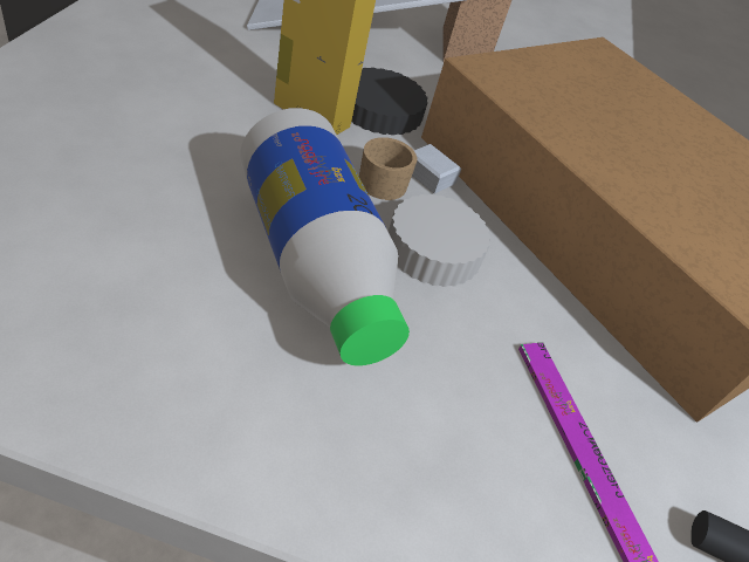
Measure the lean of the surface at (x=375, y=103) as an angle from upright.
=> around 90 deg
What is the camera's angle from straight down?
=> around 44 deg
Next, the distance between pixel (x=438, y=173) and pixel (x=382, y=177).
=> around 0.04 meters
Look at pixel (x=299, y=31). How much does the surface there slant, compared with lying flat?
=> around 90 deg
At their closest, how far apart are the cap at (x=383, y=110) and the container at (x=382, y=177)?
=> around 0.04 meters
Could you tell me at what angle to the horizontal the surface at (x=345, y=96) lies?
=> around 90 deg
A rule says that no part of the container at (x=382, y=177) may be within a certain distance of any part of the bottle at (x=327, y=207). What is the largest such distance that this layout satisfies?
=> around 0.02 meters
